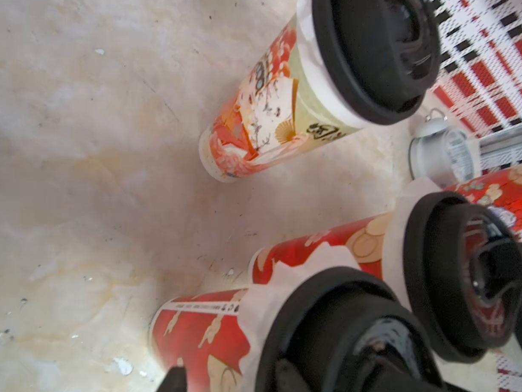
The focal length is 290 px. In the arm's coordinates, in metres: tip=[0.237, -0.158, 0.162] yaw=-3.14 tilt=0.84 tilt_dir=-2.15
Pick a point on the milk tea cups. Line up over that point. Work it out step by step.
Milk tea cups: pixel (275, 109)
Going straight down, the gripper lands at: (229, 380)
Error right in the picture ≈ 0.058 m
Error up in the picture ≈ 0.130 m
Picture right, in the arm's axes = (cos(yaw), sin(yaw)) = (cos(-3.14), sin(-3.14)) = (-1.000, -0.002)
Picture up, in the arm's axes = (-sin(yaw), cos(yaw)) = (0.002, -1.000)
Move = error right * picture right + error up * picture up = 0.058 * (-1.000, -0.002) + 0.130 * (0.002, -1.000) = (-0.058, -0.130) m
Target = tip + move = (0.237, -0.158) + (-0.058, -0.130) = (0.179, -0.288) m
Length of the move = sqrt((-0.058)^2 + (-0.130)^2) = 0.142 m
Lined up already (within 0.02 m)? 0.142 >= 0.02, so no
